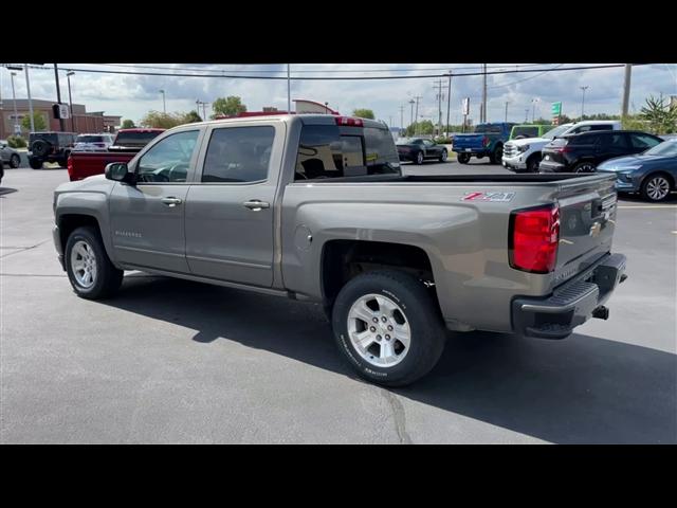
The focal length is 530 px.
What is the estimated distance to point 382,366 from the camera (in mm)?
3857

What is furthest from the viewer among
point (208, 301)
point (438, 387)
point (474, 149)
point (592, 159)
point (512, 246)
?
point (474, 149)

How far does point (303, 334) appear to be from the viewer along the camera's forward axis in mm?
5000

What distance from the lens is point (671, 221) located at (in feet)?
35.1

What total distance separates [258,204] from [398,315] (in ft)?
4.86

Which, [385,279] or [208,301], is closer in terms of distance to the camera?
[385,279]

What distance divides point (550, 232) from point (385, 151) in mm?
2636

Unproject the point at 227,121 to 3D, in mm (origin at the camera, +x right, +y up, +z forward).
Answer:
(-1000, 1201, 4828)

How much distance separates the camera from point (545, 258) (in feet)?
10.3

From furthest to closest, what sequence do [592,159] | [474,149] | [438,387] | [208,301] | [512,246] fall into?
[474,149], [592,159], [208,301], [438,387], [512,246]

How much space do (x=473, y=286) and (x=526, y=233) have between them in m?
0.48

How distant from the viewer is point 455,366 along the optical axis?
4281 millimetres

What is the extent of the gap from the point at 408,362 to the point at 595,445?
1221 millimetres

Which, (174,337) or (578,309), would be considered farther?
(174,337)

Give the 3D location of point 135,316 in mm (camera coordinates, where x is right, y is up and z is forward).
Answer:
(-2090, -649, 5508)

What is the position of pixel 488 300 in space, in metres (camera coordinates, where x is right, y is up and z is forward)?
(0.94, -0.29, 3.35)

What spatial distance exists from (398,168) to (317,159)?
1.32 metres

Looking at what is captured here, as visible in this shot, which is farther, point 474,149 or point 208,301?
point 474,149

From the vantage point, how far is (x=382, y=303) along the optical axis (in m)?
3.79

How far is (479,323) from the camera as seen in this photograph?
3441mm

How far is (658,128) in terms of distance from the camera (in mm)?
27625

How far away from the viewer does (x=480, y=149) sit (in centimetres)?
2656

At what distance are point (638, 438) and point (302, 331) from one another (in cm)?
288
